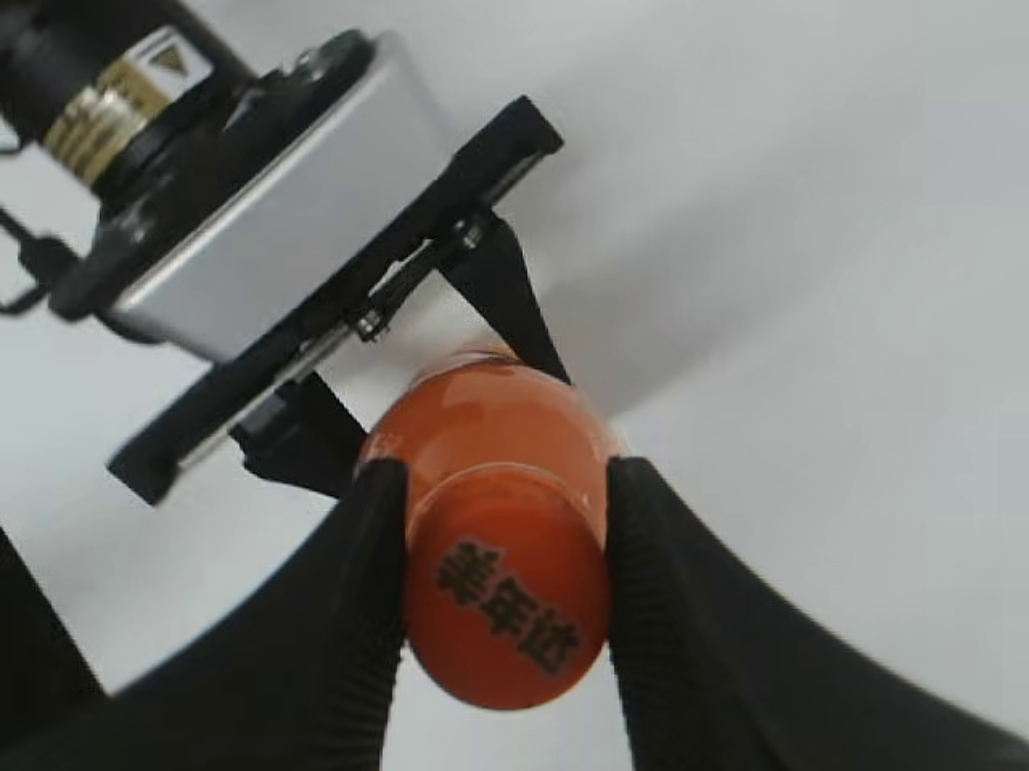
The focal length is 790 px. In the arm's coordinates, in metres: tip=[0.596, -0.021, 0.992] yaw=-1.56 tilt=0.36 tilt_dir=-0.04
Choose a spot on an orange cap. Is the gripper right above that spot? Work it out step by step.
Orange cap: pixel (508, 593)
Spot straight below the gripper: (510, 521)
Error right in the picture ≈ -0.001 m
Error up in the picture ≈ -0.005 m
Picture right, in the arm's axes = (cos(yaw), sin(yaw)) = (cos(-1.56), sin(-1.56)) = (0.011, -1.000)
Picture up, in the arm's axes = (-sin(yaw), cos(yaw)) = (1.000, 0.011)
Move = error right × picture right + error up × picture up = -0.001 × (0.011, -1.000) + (-0.005) × (1.000, 0.011) = (-0.005, 0.001) m
Goal = tip + move = (0.596, -0.021) + (-0.005, 0.001) = (0.591, -0.020) m
Length of the move = √((-0.005)² + 0.001²) = 0.005 m
Lined up (within 0.02 m)? 0.005 < 0.02, so yes
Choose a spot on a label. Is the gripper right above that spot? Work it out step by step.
Label: pixel (163, 68)
Spot straight below the gripper: (510, 521)
Error right in the picture ≈ -0.081 m
Error up in the picture ≈ 0.090 m
Picture right, in the arm's axes = (cos(yaw), sin(yaw)) = (cos(-1.56), sin(-1.56)) = (0.011, -1.000)
Picture up, in the arm's axes = (-sin(yaw), cos(yaw)) = (1.000, 0.011)
Move = error right × picture right + error up × picture up = -0.081 × (0.011, -1.000) + 0.090 × (1.000, 0.011) = (0.089, 0.082) m
Goal = tip + move = (0.596, -0.021) + (0.089, 0.082) = (0.685, 0.061) m
Length of the move = √(0.089² + 0.082²) = 0.121 m
Lined up (within 0.02 m)? 0.121 ≥ 0.02, so no
